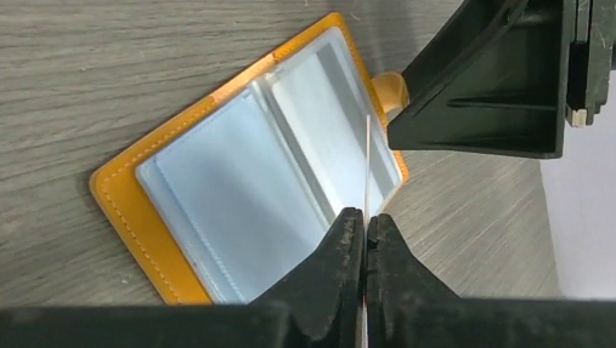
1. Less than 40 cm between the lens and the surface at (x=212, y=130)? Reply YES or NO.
YES
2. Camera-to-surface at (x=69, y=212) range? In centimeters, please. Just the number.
16.8
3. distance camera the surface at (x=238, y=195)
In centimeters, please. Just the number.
20.3
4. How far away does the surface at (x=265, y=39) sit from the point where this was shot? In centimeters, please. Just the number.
23.4
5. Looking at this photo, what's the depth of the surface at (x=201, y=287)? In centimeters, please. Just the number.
19.2
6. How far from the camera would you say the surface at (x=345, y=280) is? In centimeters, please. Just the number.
9.5
